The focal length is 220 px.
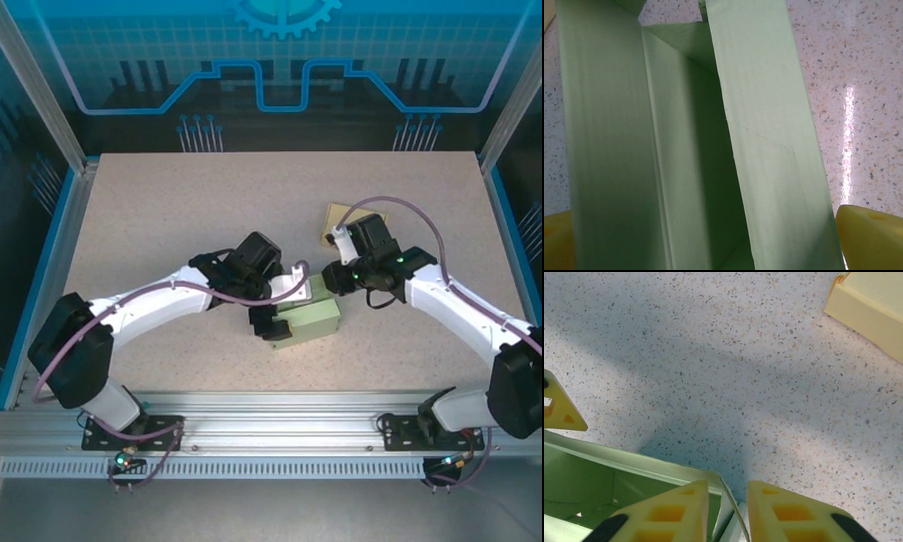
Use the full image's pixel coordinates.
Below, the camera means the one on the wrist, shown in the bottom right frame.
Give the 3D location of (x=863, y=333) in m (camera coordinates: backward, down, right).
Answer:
(-0.200, -0.069, 0.128)

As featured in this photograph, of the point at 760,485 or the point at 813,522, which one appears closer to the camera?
the point at 813,522

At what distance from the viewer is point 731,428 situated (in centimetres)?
22.2

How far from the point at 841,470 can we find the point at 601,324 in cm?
31.7

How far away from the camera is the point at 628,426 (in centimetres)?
24.8

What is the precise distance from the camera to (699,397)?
23.4 centimetres

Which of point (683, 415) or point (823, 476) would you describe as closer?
point (823, 476)

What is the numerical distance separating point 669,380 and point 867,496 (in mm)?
222

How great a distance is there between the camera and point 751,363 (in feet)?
0.744

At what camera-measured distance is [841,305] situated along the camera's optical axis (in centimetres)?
19.2

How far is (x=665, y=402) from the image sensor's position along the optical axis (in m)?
0.242

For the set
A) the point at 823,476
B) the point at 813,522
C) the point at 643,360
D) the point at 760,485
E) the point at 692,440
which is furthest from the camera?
the point at 643,360

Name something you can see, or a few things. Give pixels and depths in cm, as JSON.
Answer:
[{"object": "box", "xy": [628, 485], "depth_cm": 22.6}]

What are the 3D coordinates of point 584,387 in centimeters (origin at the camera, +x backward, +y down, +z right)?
(-26.8, -2.7, -17.2)

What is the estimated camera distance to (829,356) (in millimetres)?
211

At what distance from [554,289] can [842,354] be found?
377 millimetres

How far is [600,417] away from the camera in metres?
0.258
